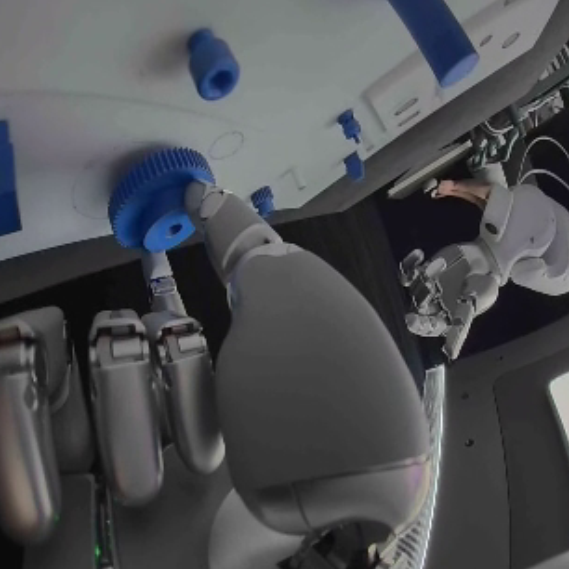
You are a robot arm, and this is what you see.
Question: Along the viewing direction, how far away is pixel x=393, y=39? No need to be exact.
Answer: 113 millimetres

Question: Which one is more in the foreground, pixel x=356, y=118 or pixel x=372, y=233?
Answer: pixel x=356, y=118

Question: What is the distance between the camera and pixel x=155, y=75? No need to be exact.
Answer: 58 millimetres

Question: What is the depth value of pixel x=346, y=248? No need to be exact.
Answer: 1538 millimetres

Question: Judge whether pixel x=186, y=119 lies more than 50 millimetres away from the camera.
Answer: yes

